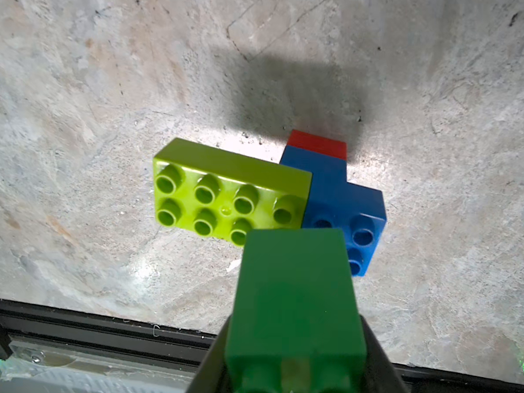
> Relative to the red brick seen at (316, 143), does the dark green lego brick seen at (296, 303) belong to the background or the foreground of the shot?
the foreground
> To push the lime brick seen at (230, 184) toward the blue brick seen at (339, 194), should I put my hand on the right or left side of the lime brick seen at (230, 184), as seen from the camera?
left
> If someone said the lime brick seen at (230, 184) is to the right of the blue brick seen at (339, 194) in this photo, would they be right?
no
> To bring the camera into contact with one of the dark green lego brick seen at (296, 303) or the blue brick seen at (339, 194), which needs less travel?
the dark green lego brick
